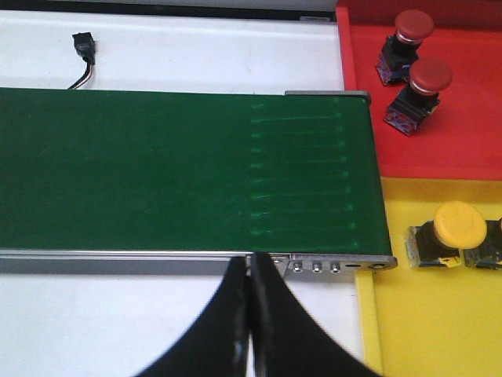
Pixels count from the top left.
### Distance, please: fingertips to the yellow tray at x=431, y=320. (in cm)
Approx. 27.6 cm.

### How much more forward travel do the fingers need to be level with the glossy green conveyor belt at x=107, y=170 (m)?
Approx. 0.198 m.

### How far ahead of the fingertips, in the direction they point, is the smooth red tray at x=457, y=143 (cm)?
Approx. 30.0 cm.

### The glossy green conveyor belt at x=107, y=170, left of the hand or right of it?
Left.

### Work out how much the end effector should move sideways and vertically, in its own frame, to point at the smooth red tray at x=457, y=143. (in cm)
Right: 21.4 cm, down: 3.7 cm.

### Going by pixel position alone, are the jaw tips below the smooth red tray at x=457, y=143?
Yes.

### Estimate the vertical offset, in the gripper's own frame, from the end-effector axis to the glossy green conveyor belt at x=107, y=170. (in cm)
Down: 3.3 cm.

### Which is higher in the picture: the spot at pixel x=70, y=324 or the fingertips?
The fingertips.

